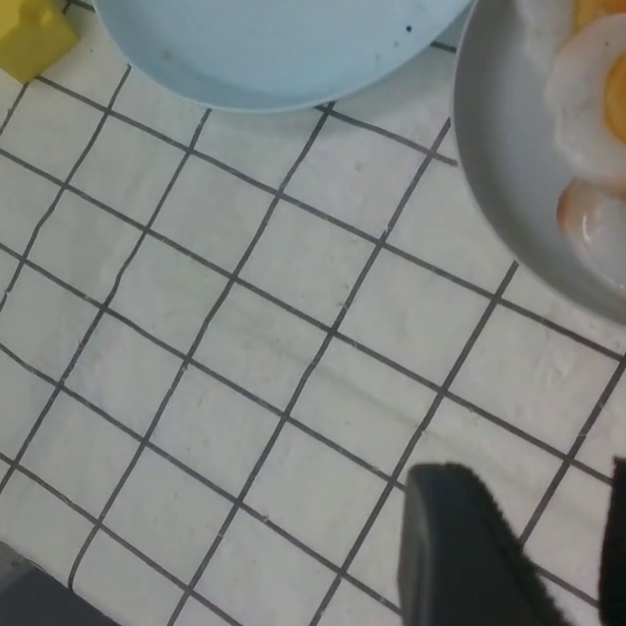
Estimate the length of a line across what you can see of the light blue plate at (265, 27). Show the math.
Physical span ~ 14.8 cm
Opposite edges: (106, 28), (445, 28)
Span in the image = 445 - 106 = 339 px
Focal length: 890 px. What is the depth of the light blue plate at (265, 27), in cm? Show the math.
Distance = focal length * physical span / span in the image = 890 * 14.8 / 339 = 38.9 cm
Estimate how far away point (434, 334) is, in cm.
34.1
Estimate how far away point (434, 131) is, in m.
0.353
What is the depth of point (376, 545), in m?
0.338
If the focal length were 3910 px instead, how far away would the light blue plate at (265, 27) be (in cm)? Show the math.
Distance = focal length * physical span / span in the image = 3910 * 14.8 / 339 = 170.7 cm
